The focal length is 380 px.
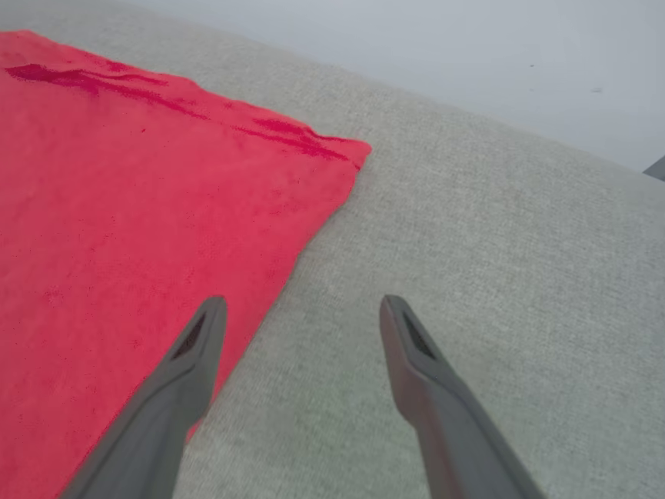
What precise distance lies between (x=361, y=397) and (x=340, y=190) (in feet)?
0.377

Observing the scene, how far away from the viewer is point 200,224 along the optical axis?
20.7 cm

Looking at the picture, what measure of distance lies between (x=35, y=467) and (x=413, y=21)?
17.85 inches

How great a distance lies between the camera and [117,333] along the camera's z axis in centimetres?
17.3

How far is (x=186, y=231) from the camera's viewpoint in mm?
204

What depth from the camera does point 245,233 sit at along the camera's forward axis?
208mm

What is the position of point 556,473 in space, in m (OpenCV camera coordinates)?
(0.105, 0.105, 0.186)

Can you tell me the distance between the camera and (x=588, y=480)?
18.7 cm

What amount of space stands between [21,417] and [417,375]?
177 mm

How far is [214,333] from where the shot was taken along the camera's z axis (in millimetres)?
92

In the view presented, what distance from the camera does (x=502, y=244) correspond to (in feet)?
0.761

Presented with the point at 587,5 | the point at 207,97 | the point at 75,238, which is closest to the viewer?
the point at 75,238

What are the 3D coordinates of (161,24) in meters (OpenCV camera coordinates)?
(-0.137, -0.183, 0.284)

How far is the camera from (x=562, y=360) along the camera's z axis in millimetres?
208

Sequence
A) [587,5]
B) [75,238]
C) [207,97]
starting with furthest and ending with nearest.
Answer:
[587,5] > [207,97] > [75,238]

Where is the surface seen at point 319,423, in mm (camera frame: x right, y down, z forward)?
(-6, 81, 177)

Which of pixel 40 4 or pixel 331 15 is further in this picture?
pixel 331 15

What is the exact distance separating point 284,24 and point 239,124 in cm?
26.0

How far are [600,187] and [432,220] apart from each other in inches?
5.12

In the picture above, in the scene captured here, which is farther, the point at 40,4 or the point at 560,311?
the point at 40,4

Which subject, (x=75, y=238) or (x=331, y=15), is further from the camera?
(x=331, y=15)

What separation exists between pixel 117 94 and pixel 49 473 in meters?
0.219

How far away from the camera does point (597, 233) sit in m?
0.250
